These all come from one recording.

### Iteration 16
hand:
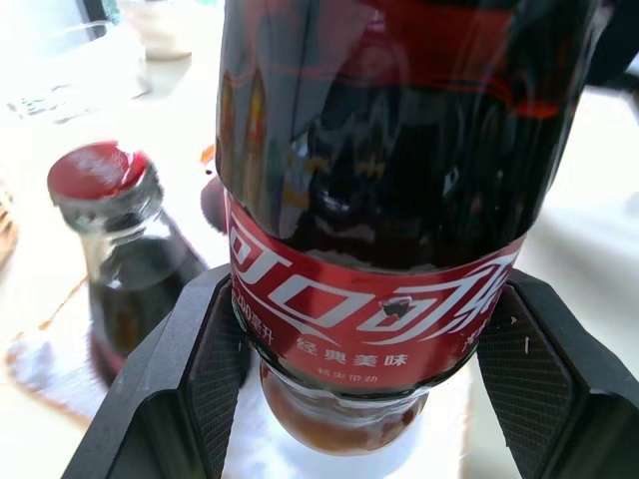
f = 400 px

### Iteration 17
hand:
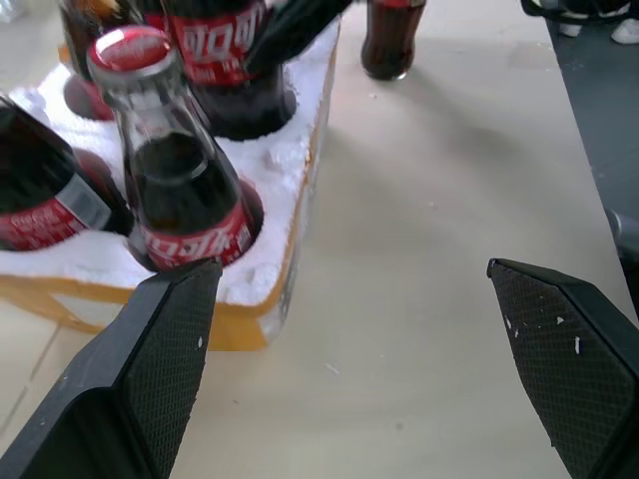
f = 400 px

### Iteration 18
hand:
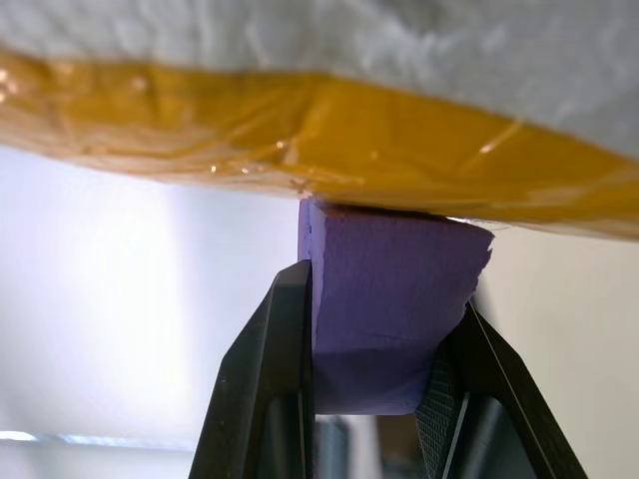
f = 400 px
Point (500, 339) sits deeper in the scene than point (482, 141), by 2 cm.
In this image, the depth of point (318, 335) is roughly 6 cm.
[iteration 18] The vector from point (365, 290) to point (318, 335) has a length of 1 cm.
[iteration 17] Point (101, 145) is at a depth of 21 cm.
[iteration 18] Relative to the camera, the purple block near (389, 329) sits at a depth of 6 cm.
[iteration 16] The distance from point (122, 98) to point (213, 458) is 45 cm.
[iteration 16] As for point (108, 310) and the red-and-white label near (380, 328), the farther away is point (108, 310).
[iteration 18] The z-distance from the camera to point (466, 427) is 6 cm.
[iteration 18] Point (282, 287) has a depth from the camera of 7 cm.
